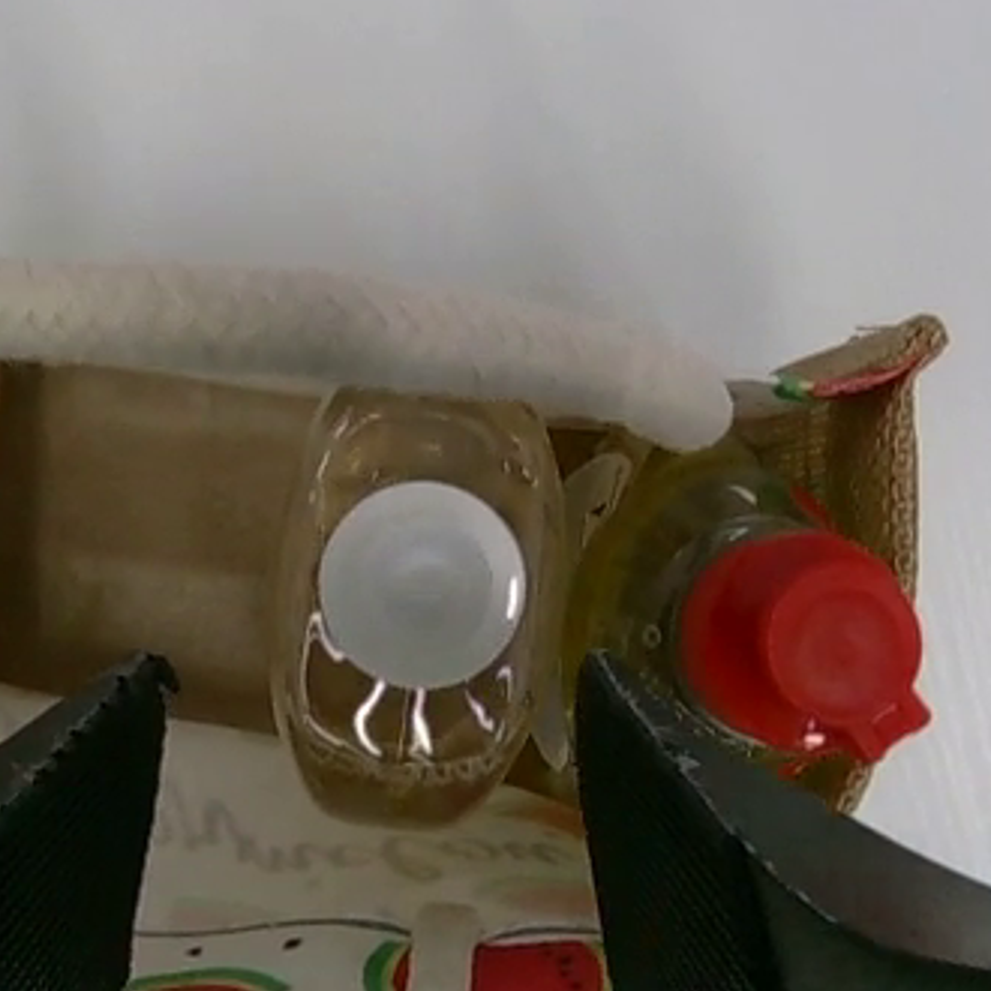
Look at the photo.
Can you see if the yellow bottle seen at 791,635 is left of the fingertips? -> no
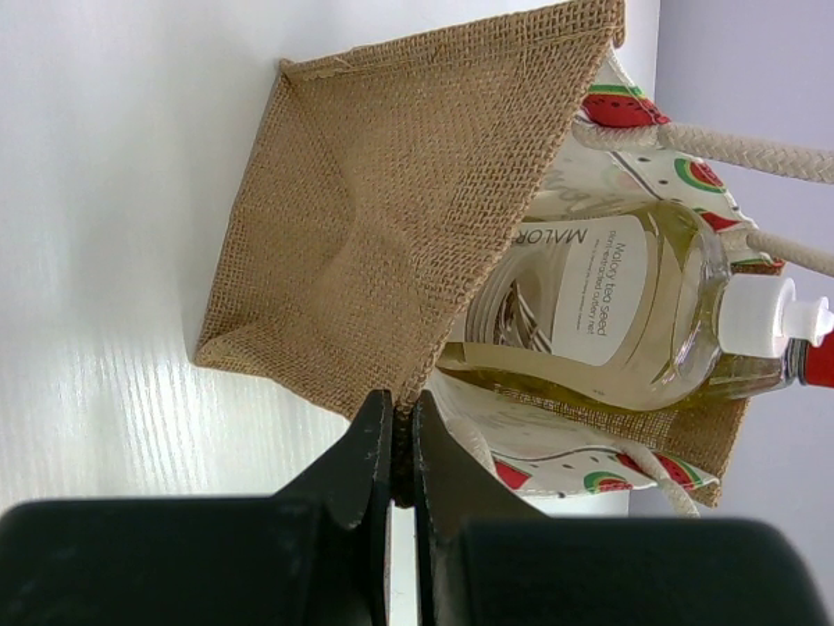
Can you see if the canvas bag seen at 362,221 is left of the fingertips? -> yes
